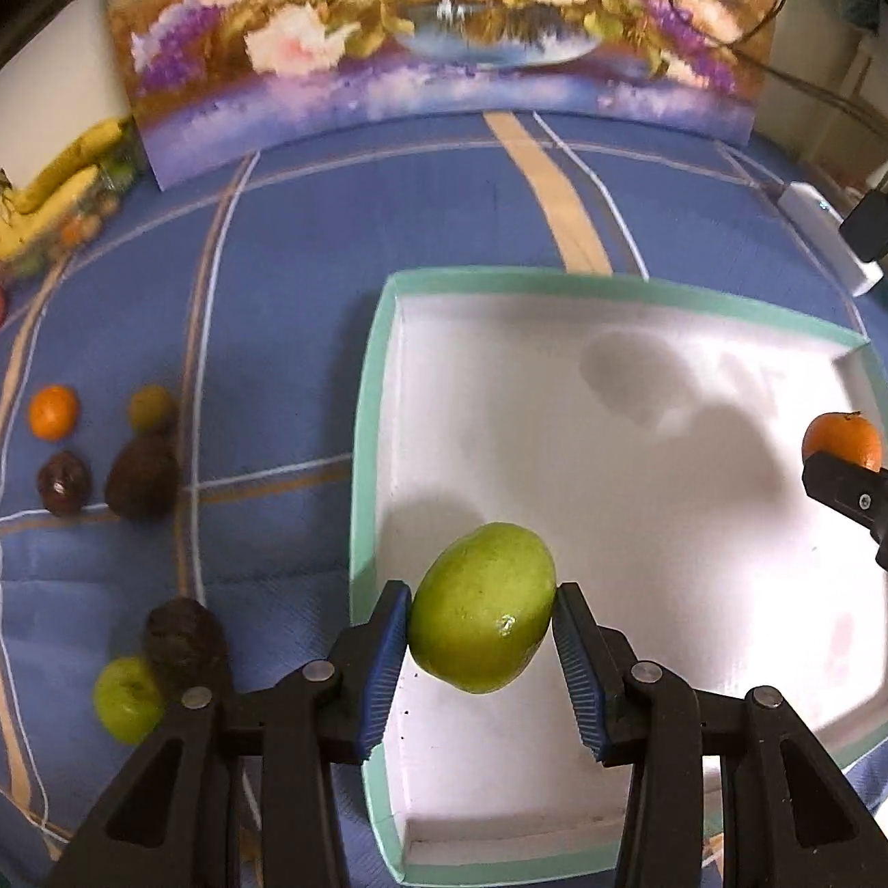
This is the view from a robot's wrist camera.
What's the minimum gripper opening that fits around the yellow-green fruit at (479,618) (millimetres)? Number only. 34
From where this photo was taken, how far away is the white tray at (634,421) (millimetres)? Number only. 169
